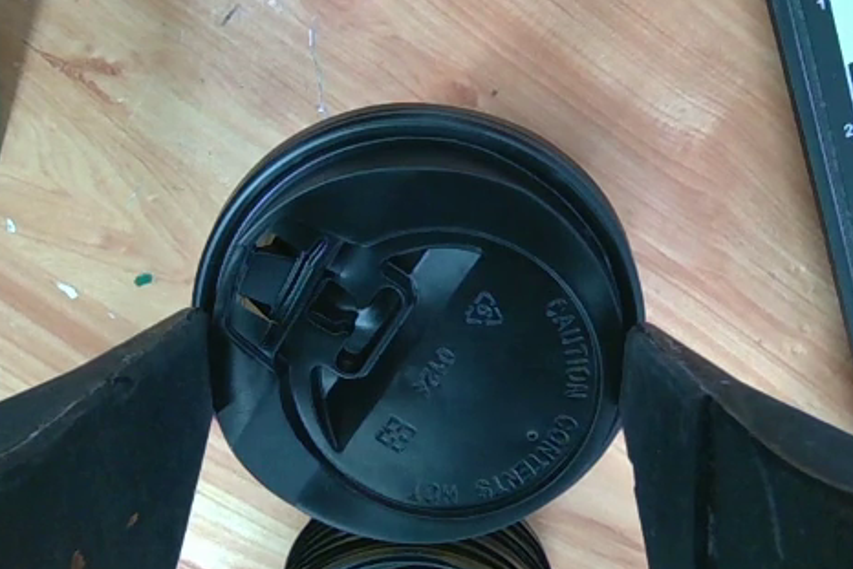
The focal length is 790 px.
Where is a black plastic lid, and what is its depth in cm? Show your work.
Location: (420, 279)
Edges: (383, 108), (462, 536)
Apparent size = √((462 − 383)² + (536 − 108)²) = 435 px
Real size ≈ 8.1 cm
Distance from the camera = focal length × real size / apparent size = 790 × 8.1 / 435 = 14.7 cm
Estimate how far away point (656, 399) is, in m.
0.12
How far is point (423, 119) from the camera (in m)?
0.14
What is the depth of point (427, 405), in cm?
14.2
